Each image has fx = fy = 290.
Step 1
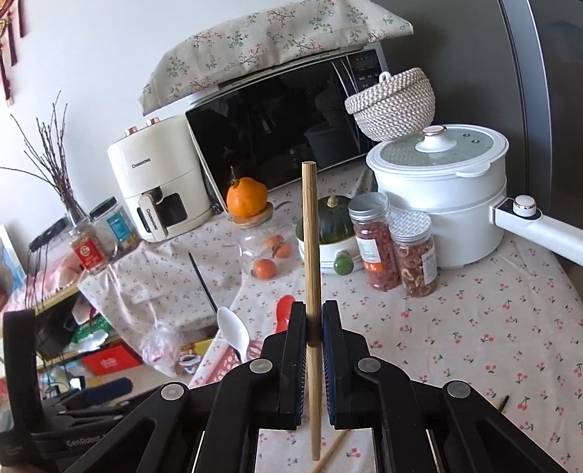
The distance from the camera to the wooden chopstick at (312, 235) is 128 mm.
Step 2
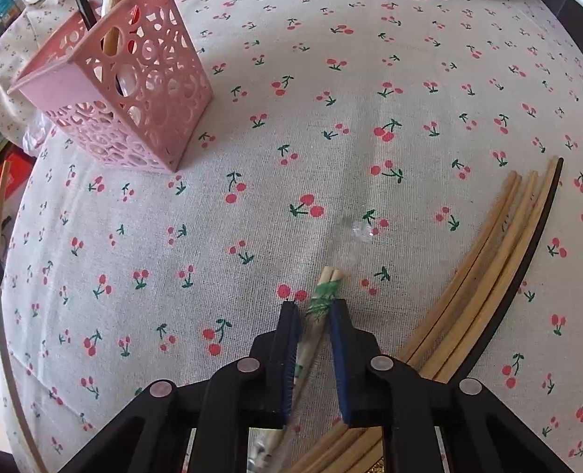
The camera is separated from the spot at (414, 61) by 164 mm.
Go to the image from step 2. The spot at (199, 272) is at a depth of 139 mm.
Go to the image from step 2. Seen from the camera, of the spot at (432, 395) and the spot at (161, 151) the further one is the spot at (161, 151).
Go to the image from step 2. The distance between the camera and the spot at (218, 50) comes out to 188 mm.
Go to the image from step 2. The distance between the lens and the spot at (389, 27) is 177 mm.
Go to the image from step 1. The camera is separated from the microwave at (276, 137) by 597 mm.
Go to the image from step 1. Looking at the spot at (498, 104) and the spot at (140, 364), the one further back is the spot at (140, 364).
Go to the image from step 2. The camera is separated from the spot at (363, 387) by 71 mm.
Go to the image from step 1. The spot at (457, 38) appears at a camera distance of 456 mm.
